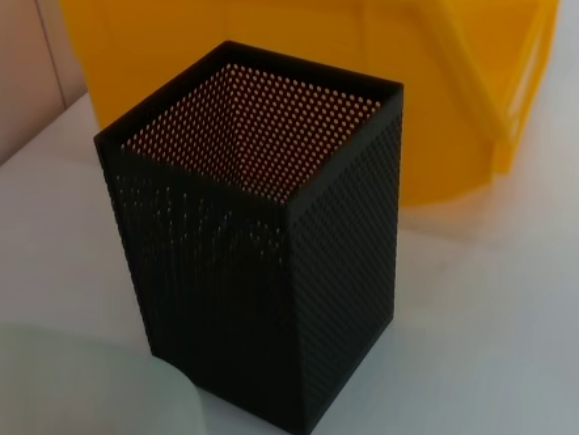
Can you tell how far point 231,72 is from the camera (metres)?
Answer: Approx. 0.291m
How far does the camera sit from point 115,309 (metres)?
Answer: Approx. 0.338m
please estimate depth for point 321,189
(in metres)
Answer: Approx. 0.228m
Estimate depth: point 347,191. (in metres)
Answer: Approx. 0.243m
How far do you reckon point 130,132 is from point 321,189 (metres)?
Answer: Approx. 0.068m
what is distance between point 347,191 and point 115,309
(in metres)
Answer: Approx. 0.141m
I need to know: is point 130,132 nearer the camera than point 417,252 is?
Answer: Yes
